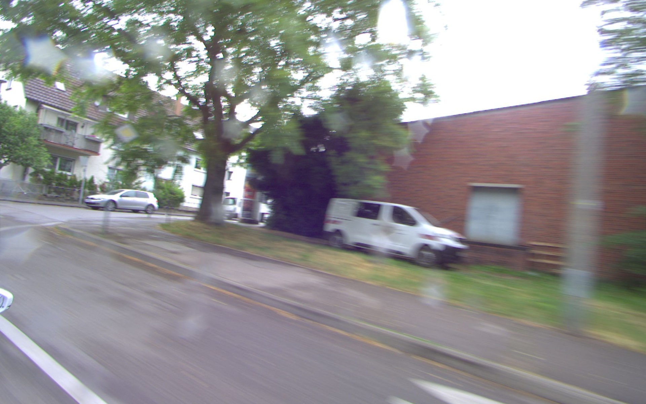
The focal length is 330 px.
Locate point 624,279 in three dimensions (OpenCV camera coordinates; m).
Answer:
(9.61, 2.11, 10.62)

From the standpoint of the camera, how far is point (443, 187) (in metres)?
13.9

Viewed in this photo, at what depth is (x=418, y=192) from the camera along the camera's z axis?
14443mm

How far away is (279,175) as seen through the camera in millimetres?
16874

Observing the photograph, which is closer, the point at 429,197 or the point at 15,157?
the point at 429,197

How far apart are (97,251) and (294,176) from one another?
31.8ft

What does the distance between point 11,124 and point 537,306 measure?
26684 millimetres

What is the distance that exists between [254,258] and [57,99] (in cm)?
2409

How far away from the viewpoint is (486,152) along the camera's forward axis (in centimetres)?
1320

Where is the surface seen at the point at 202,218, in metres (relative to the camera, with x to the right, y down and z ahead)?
(-4.86, 0.29, 13.15)

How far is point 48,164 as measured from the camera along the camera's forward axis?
22328 millimetres

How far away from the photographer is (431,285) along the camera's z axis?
7593 mm

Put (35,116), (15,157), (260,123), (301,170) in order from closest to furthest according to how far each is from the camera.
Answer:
(260,123)
(301,170)
(15,157)
(35,116)

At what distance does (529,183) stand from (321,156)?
28.0 ft

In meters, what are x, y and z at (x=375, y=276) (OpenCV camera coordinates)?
(1.28, 1.57, 8.29)

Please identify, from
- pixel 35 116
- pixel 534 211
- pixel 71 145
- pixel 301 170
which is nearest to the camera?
pixel 534 211

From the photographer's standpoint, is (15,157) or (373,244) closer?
(373,244)

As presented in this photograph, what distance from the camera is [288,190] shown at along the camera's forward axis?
59.3ft

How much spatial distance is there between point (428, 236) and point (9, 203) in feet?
71.0

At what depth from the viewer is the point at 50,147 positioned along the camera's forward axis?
76.6 feet

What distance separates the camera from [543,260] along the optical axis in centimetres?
1183

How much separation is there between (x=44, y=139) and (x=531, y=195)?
2864 cm

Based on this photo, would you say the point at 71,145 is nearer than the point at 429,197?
No
